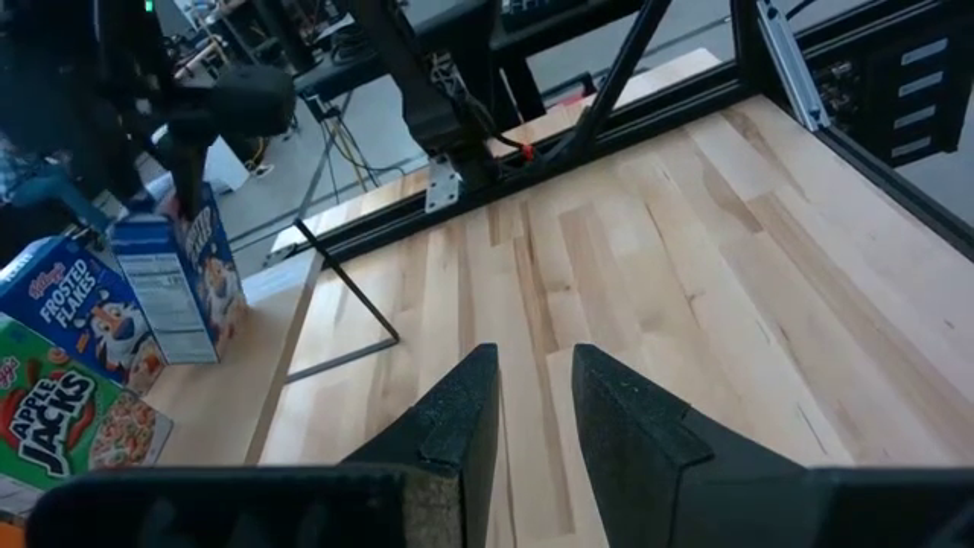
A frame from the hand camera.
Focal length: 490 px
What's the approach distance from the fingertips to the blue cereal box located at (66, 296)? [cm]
24.1
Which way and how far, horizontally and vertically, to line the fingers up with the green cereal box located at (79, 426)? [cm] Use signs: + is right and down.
(-26.0, 13.0)
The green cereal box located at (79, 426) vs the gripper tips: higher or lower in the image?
Lower
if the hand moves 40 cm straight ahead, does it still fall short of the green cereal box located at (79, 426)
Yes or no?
No
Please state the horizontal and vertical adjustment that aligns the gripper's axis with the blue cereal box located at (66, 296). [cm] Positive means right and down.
(-32.9, 8.1)
